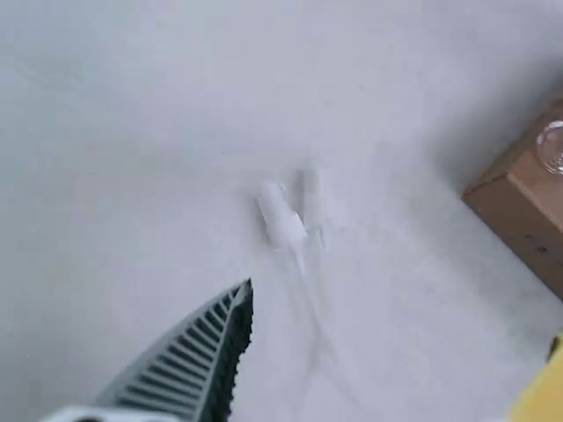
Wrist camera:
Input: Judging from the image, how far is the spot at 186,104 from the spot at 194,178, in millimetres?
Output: Roughly 46 millimetres.
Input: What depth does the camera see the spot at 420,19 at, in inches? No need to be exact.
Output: 10 inches from the camera.
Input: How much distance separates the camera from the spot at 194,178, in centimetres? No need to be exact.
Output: It's roughly 24 centimetres from the lens.
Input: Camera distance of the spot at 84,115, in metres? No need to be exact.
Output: About 0.24 metres.
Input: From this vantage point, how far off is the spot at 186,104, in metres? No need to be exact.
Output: Somewhere near 0.24 metres.
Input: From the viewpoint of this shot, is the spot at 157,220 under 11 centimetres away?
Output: no
